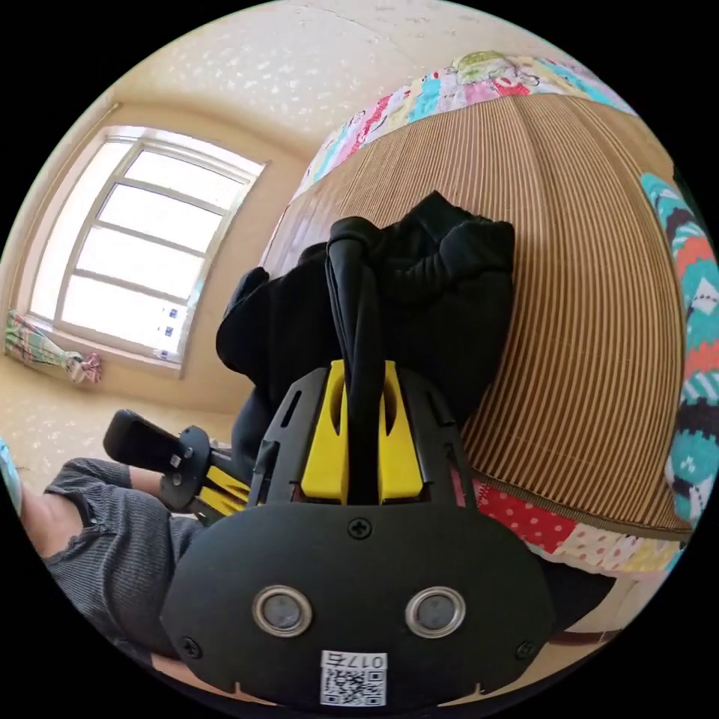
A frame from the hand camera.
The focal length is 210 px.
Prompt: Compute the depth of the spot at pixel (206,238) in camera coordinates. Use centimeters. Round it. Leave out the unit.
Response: 124

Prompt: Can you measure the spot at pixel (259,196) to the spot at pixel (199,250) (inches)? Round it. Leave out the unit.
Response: 26

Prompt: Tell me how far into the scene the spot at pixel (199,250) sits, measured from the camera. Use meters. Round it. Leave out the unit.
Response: 1.24

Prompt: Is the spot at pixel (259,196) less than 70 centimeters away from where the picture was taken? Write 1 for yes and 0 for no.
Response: 0

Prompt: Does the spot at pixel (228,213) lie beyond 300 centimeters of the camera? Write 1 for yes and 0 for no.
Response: 0

